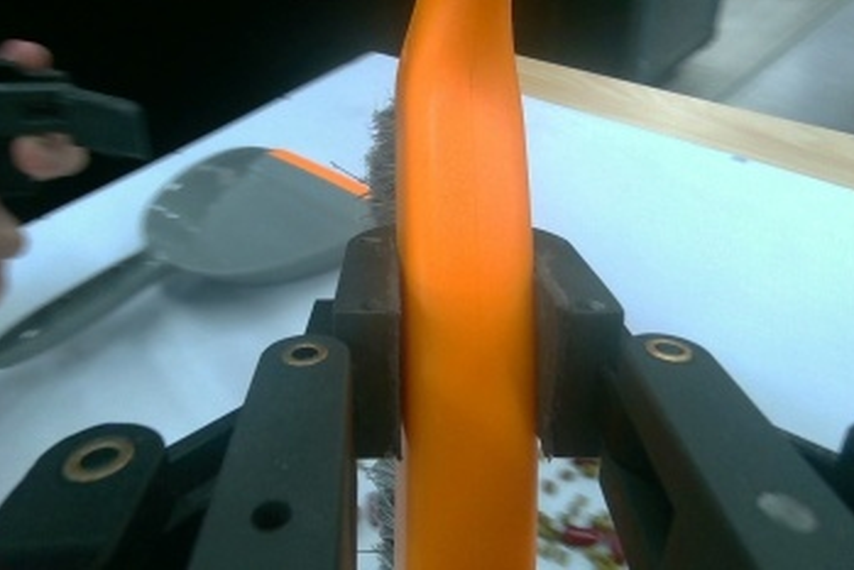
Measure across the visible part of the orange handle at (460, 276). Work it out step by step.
Actual span: about 2.1 cm
Edge pixels: (402, 276), (529, 276)
Span in the image = 529 - 402 = 127 px
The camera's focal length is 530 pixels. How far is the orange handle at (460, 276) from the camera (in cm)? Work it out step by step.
Distance = focal length * actual span / span in the image = 530 * 2.1 / 127 = 8.8 cm
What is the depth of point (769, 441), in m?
0.057
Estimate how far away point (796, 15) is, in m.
2.071
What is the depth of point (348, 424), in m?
0.062
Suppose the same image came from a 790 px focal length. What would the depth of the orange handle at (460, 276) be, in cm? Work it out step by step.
Distance = focal length * actual span / span in the image = 790 * 2.1 / 127 = 13.1 cm
